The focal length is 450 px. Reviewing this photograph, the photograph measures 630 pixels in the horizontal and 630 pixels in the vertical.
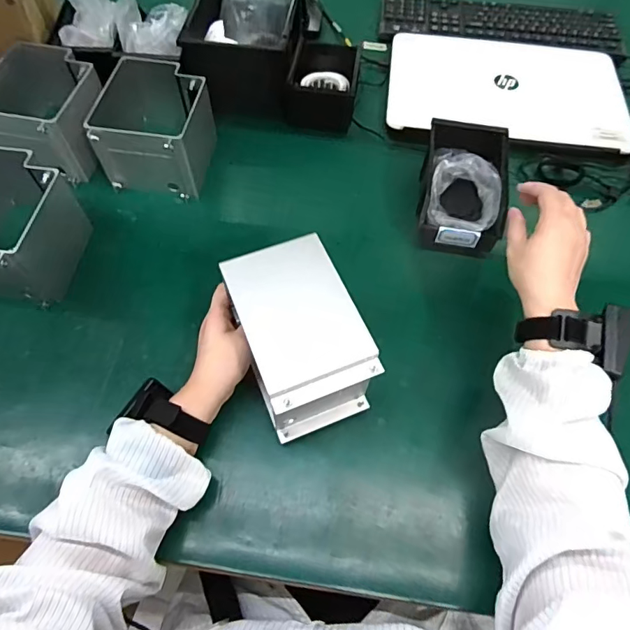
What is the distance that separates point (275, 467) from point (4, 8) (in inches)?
27.87

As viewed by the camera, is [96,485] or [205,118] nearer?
[96,485]

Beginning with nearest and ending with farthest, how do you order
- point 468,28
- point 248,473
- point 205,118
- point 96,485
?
point 96,485
point 248,473
point 205,118
point 468,28

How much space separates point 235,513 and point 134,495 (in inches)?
4.26

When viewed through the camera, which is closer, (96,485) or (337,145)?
(96,485)

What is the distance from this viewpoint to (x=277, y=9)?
69.0cm

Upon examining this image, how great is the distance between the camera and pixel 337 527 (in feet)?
1.46

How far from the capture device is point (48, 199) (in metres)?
0.51

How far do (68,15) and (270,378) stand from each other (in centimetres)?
72.6

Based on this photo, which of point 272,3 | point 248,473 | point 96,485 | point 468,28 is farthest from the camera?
point 468,28

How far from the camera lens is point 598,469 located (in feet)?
1.25

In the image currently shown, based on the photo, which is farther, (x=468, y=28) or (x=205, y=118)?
(x=468, y=28)

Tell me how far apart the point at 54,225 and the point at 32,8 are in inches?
15.89

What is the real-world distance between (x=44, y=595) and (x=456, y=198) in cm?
62.2

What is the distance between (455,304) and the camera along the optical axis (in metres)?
0.56

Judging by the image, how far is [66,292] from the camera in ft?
1.84

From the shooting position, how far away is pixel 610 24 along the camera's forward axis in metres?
0.81

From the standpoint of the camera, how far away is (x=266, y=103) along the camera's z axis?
694mm

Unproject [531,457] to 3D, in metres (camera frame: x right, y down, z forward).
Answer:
(0.188, 0.123, 0.392)

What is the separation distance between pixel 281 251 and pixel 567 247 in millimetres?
273

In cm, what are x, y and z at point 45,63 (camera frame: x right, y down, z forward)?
(-40.7, -38.0, 68.1)

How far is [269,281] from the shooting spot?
43.2 cm

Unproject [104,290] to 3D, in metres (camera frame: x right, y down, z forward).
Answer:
(-0.269, -0.032, 0.576)
